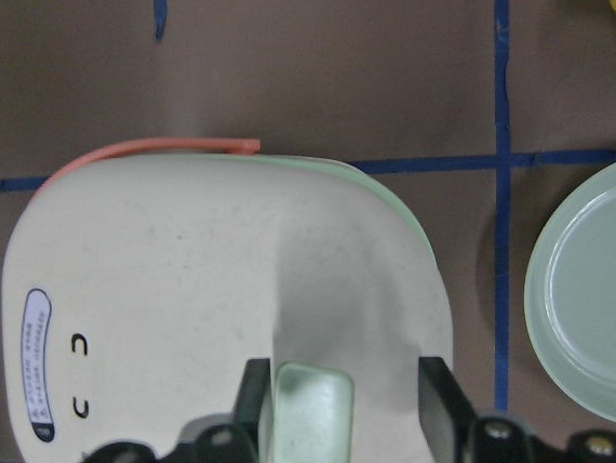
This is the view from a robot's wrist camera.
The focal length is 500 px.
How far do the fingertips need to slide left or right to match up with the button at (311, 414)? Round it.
0.01 m left.
